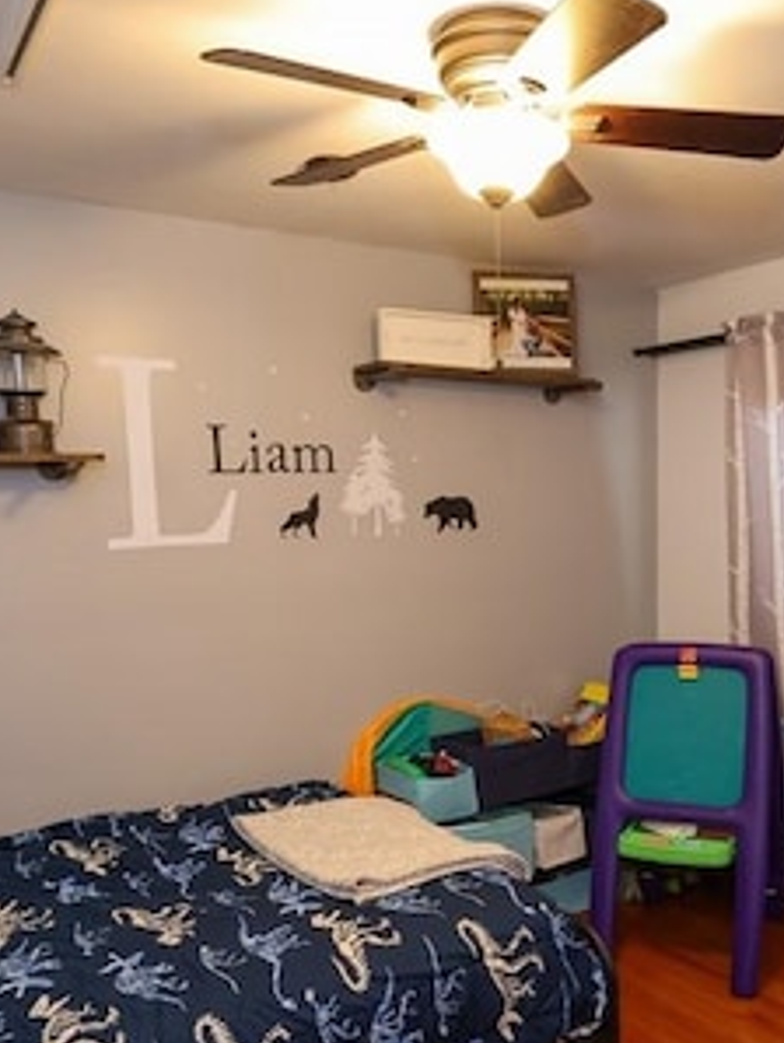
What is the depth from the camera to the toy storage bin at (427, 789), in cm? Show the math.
Edges: (377, 784), (479, 799)
Actual size parallel to the image plane ≈ 33.6 cm
Size in pixels = √((479 − 377)² + (799 − 784)²) = 103 px
Focal length ≈ 960 px
Distance from the camera = focal length × actual size / size in pixels = 960 × 33.6 / 103 = 313.2 cm
